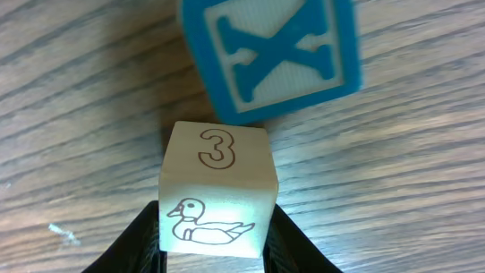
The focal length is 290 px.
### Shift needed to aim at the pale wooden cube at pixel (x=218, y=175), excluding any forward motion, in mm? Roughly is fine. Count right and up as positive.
-1, 25

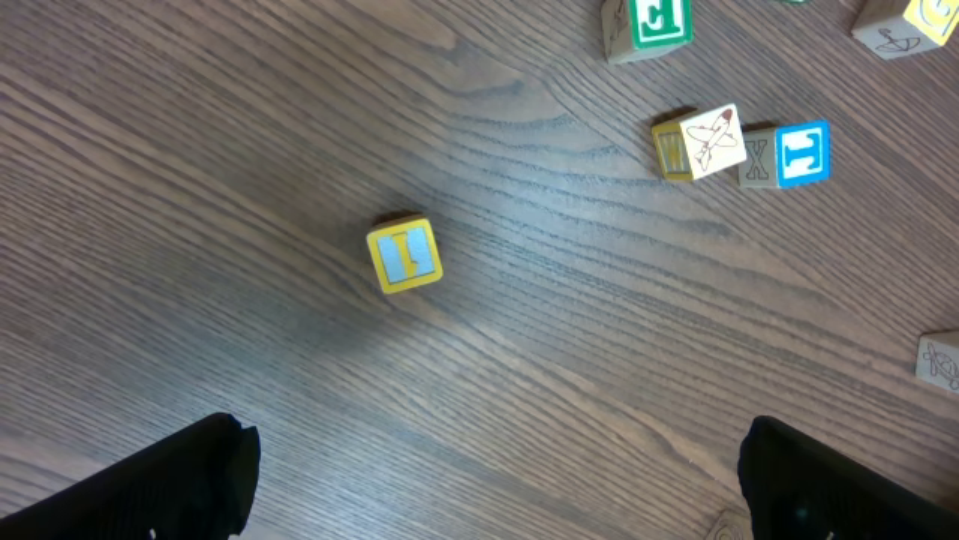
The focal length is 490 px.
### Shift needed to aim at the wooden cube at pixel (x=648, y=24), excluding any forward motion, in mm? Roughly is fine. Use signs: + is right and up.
77, 76

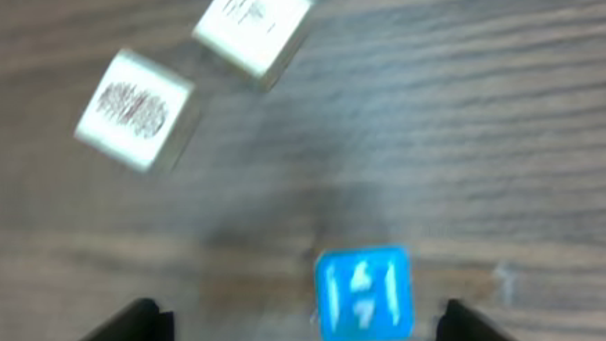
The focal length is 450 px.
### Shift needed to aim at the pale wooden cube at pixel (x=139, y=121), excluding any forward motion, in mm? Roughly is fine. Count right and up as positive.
-50, 19

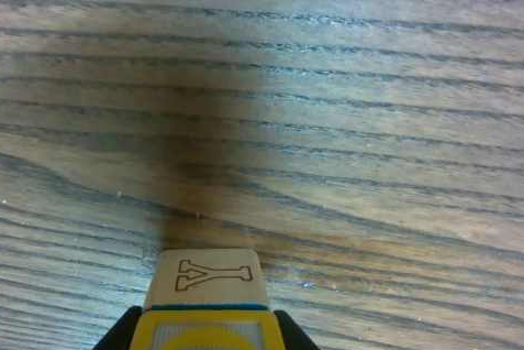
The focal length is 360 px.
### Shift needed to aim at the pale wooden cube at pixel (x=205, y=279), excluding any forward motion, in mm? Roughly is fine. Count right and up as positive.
-3, 15

